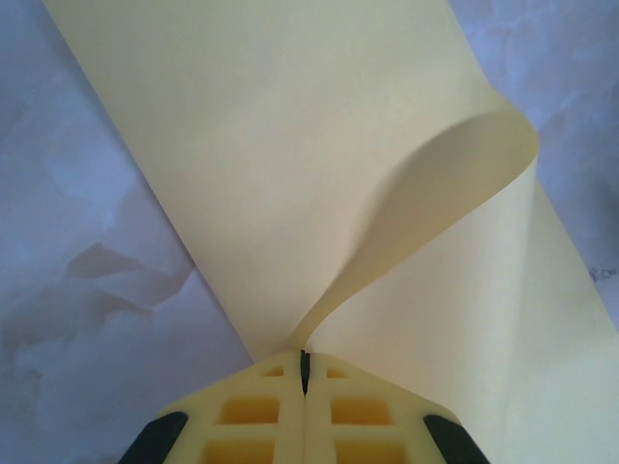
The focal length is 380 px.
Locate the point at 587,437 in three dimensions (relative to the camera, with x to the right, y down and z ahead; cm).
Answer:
(8.7, 6.2, 11.5)

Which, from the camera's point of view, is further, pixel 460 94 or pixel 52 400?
pixel 460 94

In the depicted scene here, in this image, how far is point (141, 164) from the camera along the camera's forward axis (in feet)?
0.295

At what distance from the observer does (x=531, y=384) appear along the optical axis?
0.111 metres

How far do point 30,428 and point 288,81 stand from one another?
10.1 cm

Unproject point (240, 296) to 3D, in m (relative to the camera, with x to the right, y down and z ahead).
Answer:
(-0.015, 0.015, 0.094)

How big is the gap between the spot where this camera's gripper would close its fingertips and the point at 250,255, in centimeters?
3.2

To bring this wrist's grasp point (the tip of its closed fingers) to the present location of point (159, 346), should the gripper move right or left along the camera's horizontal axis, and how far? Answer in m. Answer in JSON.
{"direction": "left", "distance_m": 0.035}

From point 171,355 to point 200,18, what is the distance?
8.3cm

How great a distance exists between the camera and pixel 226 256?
9.3 cm

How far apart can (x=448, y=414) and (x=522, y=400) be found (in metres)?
0.064

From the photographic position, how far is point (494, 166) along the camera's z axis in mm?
109

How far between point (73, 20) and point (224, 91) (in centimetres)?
3.8

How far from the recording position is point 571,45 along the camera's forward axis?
0.388 ft

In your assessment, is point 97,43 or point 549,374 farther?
point 549,374

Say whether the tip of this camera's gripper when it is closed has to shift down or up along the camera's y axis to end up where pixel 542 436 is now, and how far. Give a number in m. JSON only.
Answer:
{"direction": "down", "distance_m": 0.025}

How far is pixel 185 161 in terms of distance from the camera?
0.302 ft

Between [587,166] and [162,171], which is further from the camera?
[587,166]

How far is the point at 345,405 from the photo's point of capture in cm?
7.1

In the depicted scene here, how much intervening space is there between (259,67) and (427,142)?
0.049 m

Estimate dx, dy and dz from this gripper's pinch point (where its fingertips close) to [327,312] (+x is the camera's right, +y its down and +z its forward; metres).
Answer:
(0.005, -0.014, 0.004)

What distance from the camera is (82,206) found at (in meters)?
0.087

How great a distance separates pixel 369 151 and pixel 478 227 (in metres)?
0.038

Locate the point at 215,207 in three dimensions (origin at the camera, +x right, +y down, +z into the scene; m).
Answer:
(-0.021, -0.007, 0.093)

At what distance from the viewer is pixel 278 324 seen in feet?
0.312
